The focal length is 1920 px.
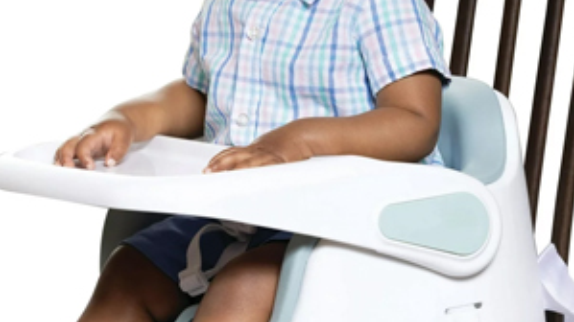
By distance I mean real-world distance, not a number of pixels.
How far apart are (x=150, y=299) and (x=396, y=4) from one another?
447mm

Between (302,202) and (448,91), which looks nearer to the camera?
(302,202)

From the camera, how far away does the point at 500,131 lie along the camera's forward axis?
229 cm

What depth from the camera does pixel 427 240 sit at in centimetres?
209

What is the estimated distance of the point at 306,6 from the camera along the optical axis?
7.44 ft

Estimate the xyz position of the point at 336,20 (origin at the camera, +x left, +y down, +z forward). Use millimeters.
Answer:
(-58, -164, 2245)

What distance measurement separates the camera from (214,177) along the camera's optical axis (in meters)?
1.98

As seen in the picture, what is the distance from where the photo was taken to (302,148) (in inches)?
82.4

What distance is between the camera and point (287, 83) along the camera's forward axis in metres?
2.25

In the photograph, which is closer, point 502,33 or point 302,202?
point 302,202

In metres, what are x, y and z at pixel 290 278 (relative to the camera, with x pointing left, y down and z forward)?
(0.00, 0.13, 2.05)

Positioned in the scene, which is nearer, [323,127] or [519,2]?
[323,127]

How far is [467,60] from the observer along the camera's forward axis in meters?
2.60

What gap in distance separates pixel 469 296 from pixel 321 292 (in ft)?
0.64

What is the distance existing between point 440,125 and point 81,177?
50 cm

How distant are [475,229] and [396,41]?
0.24 metres

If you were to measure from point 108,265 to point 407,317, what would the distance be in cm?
39

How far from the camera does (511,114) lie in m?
2.32

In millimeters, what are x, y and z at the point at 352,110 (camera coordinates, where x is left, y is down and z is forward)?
(-76, -59, 2235)

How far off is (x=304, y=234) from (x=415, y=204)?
0.13 m

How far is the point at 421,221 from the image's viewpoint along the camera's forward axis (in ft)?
6.86
